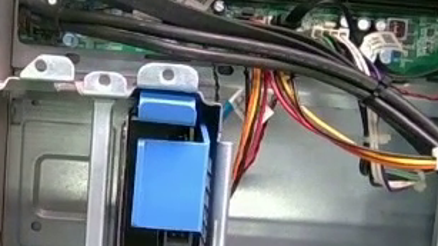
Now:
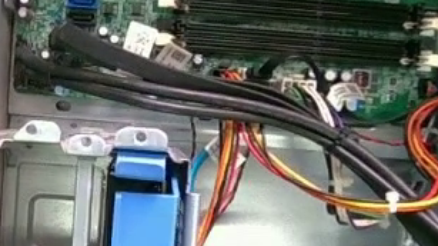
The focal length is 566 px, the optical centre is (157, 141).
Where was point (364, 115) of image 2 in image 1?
[398, 69]
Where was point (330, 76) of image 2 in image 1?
[363, 25]
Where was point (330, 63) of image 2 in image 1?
[362, 12]
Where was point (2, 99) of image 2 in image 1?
[5, 50]
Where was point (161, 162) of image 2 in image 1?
[191, 104]
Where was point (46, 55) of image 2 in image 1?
[53, 0]
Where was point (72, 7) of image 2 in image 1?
out of view
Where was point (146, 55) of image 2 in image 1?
out of view
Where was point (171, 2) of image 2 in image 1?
out of view
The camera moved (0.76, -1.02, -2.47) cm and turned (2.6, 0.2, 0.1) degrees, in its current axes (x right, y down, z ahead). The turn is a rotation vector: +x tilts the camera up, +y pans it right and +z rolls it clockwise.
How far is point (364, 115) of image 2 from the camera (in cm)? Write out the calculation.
Same point in image 1: (398, 69)
Lens distortion: small
Without the rotation = (398, 69) rotated by (-2.6, -0.2, -0.1) degrees = (394, 95)
Parallax in x = 394 - 364 = 30 px
Pixels from centre = 394 - 157 = 237 px
Depth = (focal length · move right - pixels from centre · move ahead) / parallax = (566 · 0.76 - 237 · (-2.47)) / 30 = (430.16 - (-585.39)) / 30 = 1015.55 / 30 = 33.9 cm
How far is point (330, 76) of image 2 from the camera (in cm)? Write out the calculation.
Same point in image 1: (363, 25)
Lens distortion: small
Without the rotation = (363, 25) rotated by (-2.6, -0.2, -0.1) degrees = (359, 51)
Parallax in x = 359 - 330 = 29 px
Pixels from centre = 359 - 157 = 202 px
Depth = (focal length · move right - pixels from centre · move ahead) / parallax = (566 · 0.76 - 202 · (-2.47)) / 29 = (430.16 - (-498.94)) / 29 = 929.1 / 29 = 32.0 cm
